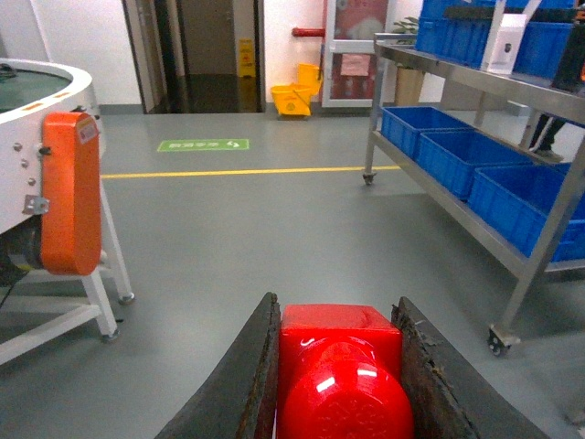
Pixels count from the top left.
What depth does the camera see the spot at <66, 186> at (centimetres)? Format: JSON
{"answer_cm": 96.9}

What is the depth value of the spot at <67, 151> (centimetres)? Format: JSON
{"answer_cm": 96.3}

Length of the straight line joining the spot at <372, 410> and the spot at <524, 219> (centimetres)? Format: JSON
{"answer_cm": 138.9}

distance camera the spot at <310, 396>
Give it in centimetres. Format: JSON
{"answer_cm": 7.2}

Which lies at a shorter distance from the camera: the spot at <292, 384> or the spot at <524, 219>? Format: JSON
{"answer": "spot at <292, 384>"}

Calculate the distance from the spot at <292, 384> to the spot at <310, 396>. Give it in centimetres. Format: JSON
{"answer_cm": 0.9}

Find the distance between the spot at <224, 369> and the camera. Give it in centimetres. Format: JSON
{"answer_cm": 6.9}

How far from the camera would you say the spot at <372, 410> is (centimetres)? Format: JSON
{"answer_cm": 7.0}

